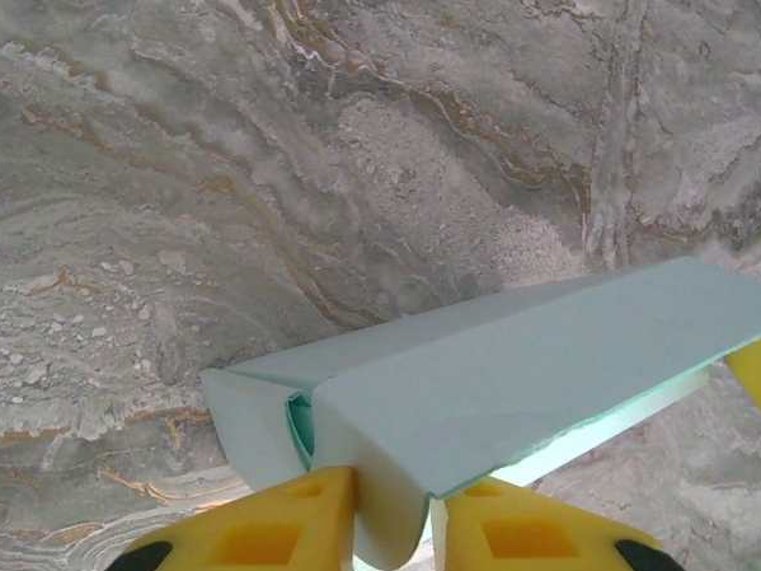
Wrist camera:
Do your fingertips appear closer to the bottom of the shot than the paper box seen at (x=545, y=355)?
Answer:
yes
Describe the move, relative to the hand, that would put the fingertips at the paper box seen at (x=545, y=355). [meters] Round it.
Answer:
0.03 right, 0.02 up and 0.02 forward
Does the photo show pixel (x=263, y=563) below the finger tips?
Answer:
yes
